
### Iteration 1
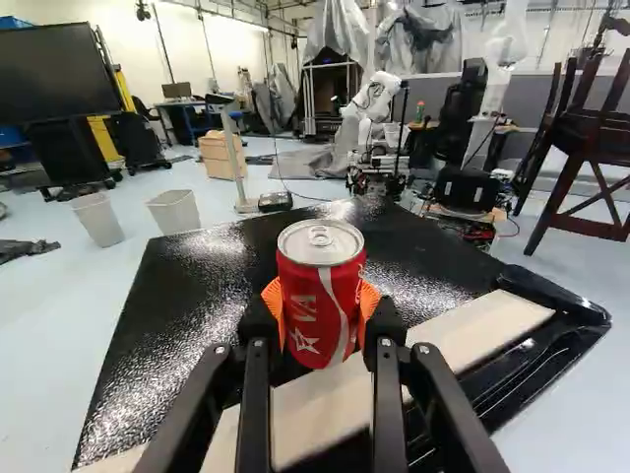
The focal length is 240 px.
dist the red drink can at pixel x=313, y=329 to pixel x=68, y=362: 156 centimetres.

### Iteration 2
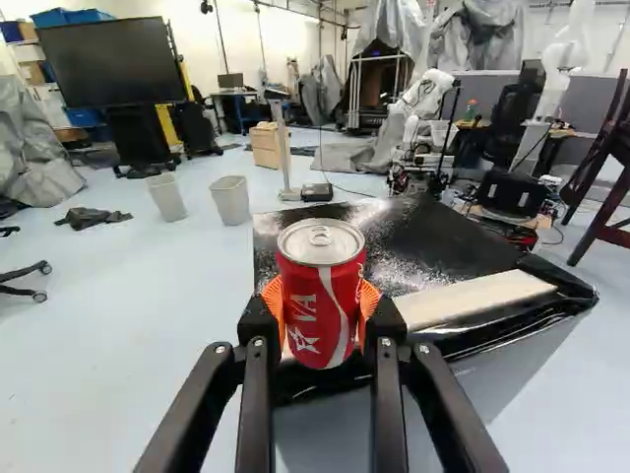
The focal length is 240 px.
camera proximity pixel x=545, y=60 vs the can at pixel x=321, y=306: The can at pixel x=321, y=306.
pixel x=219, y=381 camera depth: 11 centimetres.
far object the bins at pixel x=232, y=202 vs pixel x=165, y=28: Pixel x=165, y=28.
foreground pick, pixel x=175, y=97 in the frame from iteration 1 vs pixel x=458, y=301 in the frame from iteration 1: Pixel x=458, y=301 in the frame from iteration 1.
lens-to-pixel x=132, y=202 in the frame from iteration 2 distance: 270 centimetres.
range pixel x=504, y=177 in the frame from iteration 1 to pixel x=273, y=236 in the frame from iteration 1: 139 centimetres.
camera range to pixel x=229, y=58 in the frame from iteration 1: 680 centimetres.
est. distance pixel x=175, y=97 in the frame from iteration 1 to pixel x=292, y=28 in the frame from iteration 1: 467 centimetres.
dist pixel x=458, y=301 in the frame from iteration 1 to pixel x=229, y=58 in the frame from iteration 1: 907 centimetres.
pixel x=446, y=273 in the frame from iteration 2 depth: 38 centimetres.
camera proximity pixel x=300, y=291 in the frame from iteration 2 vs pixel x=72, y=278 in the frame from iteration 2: Pixel x=300, y=291 in the frame from iteration 2.
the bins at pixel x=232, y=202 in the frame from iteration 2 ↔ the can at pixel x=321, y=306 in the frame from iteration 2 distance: 214 centimetres.
